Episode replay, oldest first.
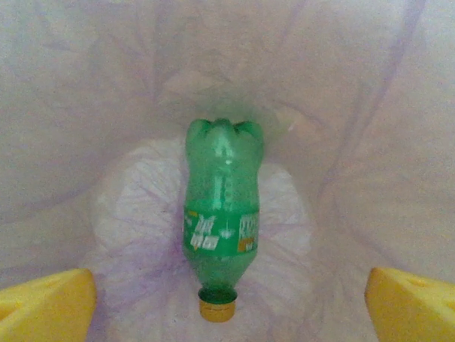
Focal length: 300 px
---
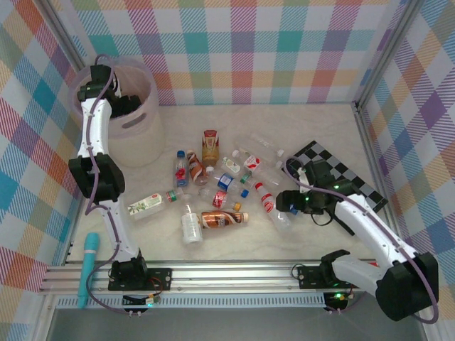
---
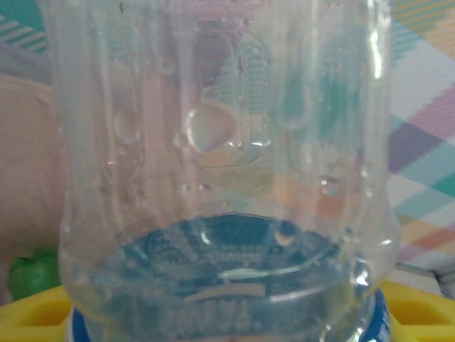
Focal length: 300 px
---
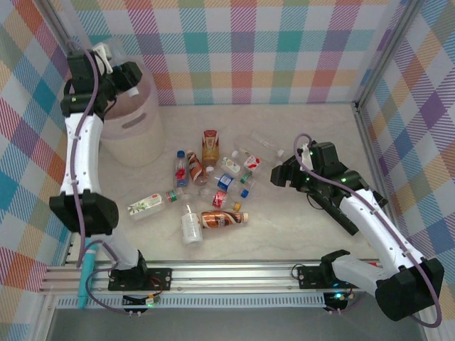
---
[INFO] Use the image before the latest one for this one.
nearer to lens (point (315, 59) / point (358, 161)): point (315, 59)
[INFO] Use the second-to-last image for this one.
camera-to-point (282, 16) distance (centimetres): 29.3
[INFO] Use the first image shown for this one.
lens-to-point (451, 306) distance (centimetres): 6.8
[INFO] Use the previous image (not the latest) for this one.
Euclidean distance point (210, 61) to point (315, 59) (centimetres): 11.6
